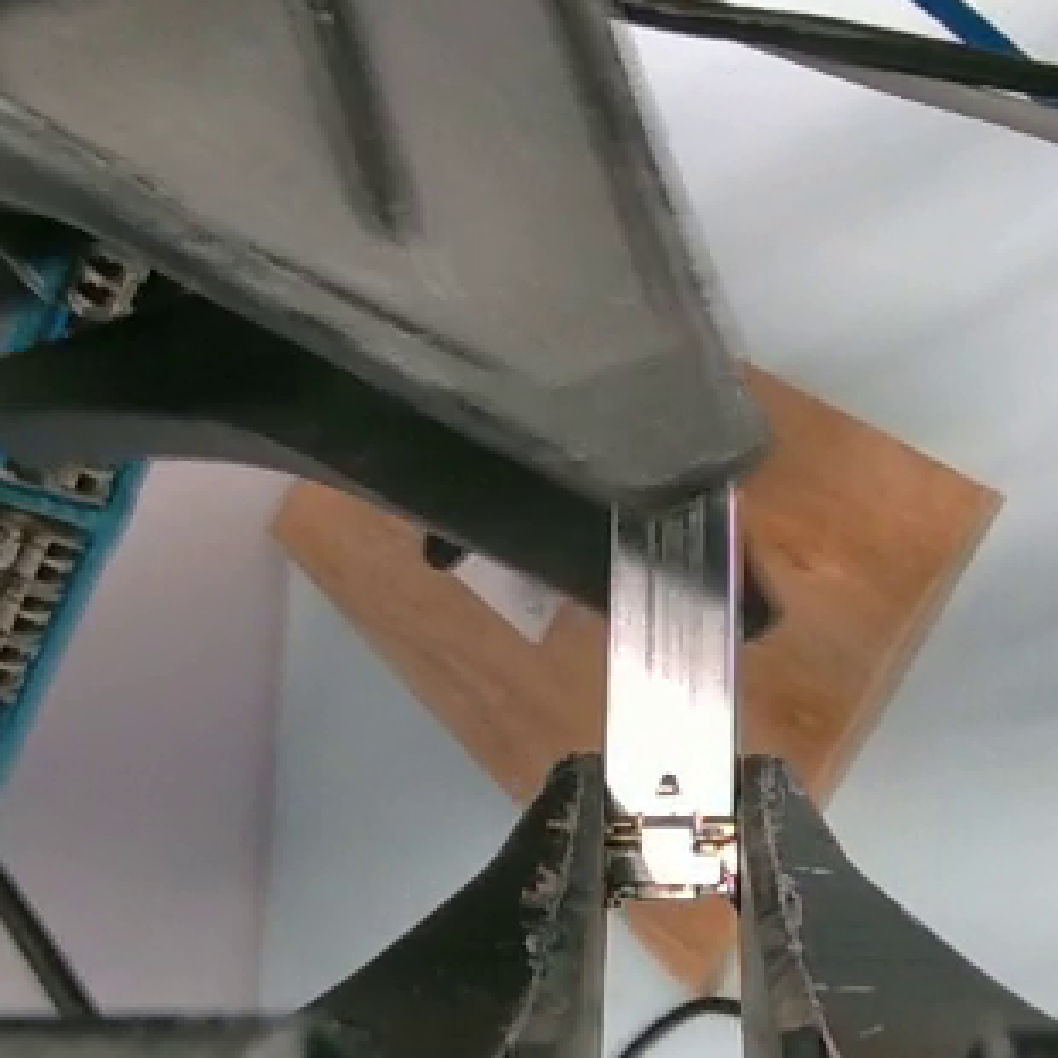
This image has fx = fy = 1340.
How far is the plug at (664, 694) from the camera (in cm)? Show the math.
Real size ≈ 1.3 cm
Endpoints: (609, 694), (735, 694)
Apparent size = 735 - 609 = 126 px
Distance from the camera = focal length × real size / apparent size = 1340 × 1.3 / 126 = 13.8 cm
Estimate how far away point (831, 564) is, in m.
0.510
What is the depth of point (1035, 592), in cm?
46.3
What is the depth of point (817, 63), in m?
0.253
